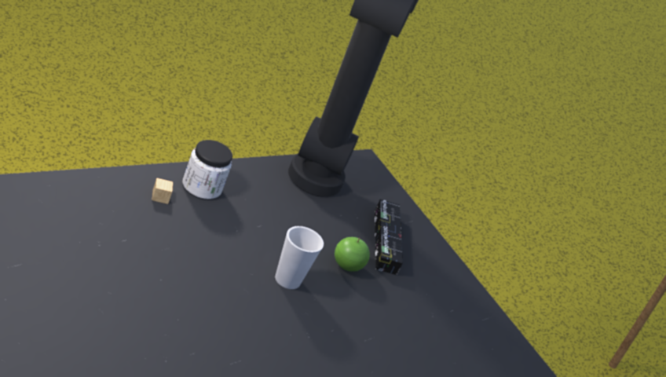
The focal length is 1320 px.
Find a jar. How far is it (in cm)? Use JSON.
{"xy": [207, 169], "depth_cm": 265.6}
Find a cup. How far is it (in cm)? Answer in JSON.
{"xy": [298, 256], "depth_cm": 251.3}
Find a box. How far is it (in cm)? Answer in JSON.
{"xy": [388, 237], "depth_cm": 275.8}
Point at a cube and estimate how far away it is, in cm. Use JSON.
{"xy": [162, 191], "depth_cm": 263.1}
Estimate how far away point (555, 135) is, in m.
5.475
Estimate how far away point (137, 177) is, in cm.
268.7
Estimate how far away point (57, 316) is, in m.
2.296
